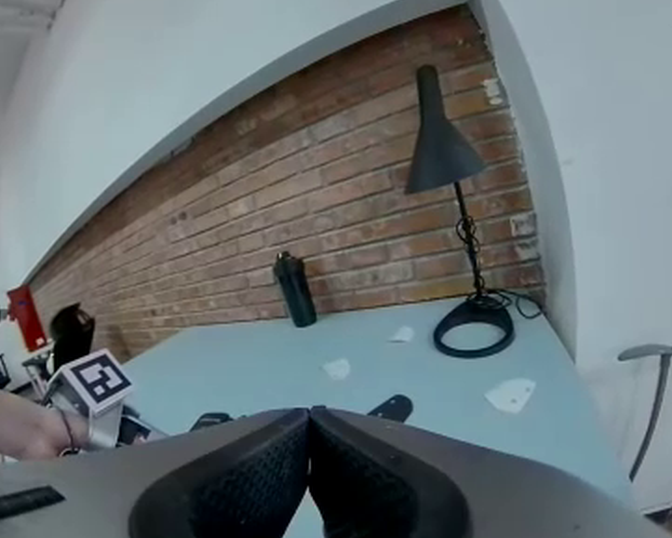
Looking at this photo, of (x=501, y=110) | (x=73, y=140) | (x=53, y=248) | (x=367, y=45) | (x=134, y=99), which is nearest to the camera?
(x=501, y=110)

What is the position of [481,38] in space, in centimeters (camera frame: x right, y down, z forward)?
(34.0, -52.1, 50.1)

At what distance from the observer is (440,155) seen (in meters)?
0.41

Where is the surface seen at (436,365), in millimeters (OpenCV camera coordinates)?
(164, 156, 432)

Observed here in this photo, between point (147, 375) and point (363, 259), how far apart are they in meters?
0.69

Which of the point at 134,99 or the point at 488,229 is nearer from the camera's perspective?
the point at 488,229

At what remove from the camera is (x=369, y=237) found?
72.5cm

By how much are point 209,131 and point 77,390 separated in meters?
0.86

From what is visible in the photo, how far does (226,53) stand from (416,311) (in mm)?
804

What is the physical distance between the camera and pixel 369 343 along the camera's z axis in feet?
1.87

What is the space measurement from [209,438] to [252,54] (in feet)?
2.50

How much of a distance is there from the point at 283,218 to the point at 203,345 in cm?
47.6

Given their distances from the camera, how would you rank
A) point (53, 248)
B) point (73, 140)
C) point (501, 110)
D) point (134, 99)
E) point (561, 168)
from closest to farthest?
point (561, 168), point (501, 110), point (134, 99), point (73, 140), point (53, 248)

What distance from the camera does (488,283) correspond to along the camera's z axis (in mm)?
643

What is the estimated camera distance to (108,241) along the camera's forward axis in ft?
3.99

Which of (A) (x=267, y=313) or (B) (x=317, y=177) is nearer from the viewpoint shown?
(B) (x=317, y=177)

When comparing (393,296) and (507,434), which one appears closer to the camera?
(507,434)

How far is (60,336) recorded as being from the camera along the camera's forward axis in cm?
100.3

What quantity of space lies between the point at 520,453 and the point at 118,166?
1.31 meters

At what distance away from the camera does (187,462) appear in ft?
0.19

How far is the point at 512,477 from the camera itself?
2.10 inches

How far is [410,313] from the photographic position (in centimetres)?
66.0

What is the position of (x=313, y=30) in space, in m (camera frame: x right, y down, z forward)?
(-0.039, -0.514, 0.498)
